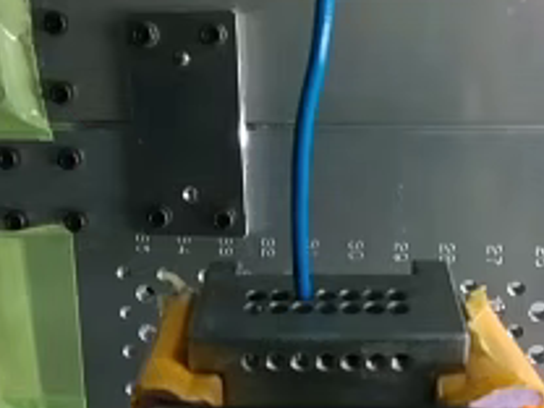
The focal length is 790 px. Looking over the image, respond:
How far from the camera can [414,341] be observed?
0.400ft

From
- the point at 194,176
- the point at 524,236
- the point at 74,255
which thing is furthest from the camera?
the point at 74,255

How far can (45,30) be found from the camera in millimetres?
351

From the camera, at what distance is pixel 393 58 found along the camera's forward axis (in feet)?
1.058

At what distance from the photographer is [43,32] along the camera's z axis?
352 millimetres

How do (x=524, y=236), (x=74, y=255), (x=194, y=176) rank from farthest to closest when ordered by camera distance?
(x=74, y=255) → (x=194, y=176) → (x=524, y=236)

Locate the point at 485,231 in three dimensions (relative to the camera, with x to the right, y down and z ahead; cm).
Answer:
(9.1, 1.2, 33.1)

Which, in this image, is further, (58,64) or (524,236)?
(58,64)

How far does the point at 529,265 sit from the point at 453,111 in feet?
0.242

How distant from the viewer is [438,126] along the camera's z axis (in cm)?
32.5

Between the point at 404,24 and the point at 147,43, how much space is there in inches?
4.23

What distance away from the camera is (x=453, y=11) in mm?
313

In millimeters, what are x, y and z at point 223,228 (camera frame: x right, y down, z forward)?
(-21, 11, 349)

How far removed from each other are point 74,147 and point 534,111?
202 millimetres

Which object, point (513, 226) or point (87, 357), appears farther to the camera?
point (87, 357)

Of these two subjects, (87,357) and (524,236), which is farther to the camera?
(87,357)

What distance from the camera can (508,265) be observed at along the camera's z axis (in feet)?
1.092

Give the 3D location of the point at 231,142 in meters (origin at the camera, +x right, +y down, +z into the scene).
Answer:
(-0.018, -0.027, 0.342)

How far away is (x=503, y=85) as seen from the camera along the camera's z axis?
0.316 meters

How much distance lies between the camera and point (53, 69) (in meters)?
0.356

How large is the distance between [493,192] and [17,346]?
0.789 feet

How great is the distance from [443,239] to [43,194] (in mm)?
184

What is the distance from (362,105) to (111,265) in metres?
0.140
